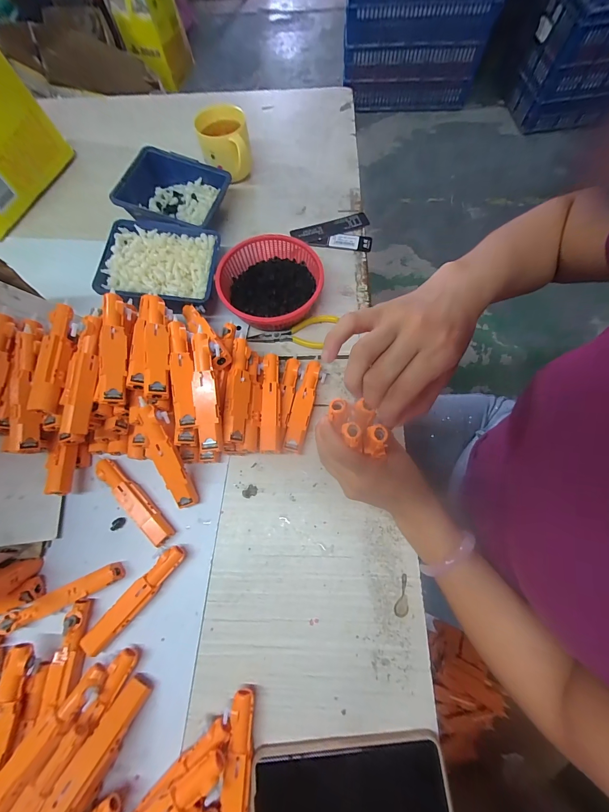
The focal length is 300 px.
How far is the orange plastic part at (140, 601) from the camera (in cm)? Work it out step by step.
Edges: (184, 548), (85, 654)
True size ~ 14.9 cm
Size in pixels = sqrt((184 - 85)**2 + (654 - 548)**2) = 145 px
Depth = focal length * true size / size in pixels = 300 * 14.9 / 145 = 30.8 cm
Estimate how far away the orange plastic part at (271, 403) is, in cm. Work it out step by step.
Edges: (272, 353), (269, 452)
True size ~ 11.9 cm
Size in pixels = sqrt((272 - 269)**2 + (452 - 353)**2) = 99 px
Depth = focal length * true size / size in pixels = 300 * 11.9 / 99 = 36.1 cm
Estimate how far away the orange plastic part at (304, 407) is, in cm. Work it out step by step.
Edges: (315, 361), (290, 452)
True size ~ 11.8 cm
Size in pixels = sqrt((315 - 290)**2 + (452 - 361)**2) = 94 px
Depth = focal length * true size / size in pixels = 300 * 11.8 / 94 = 37.7 cm
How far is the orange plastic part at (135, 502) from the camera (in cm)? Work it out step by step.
Edges: (99, 460), (166, 540)
True size ~ 11.8 cm
Size in pixels = sqrt((166 - 99)**2 + (540 - 460)**2) = 104 px
Depth = focal length * true size / size in pixels = 300 * 11.8 / 104 = 34.0 cm
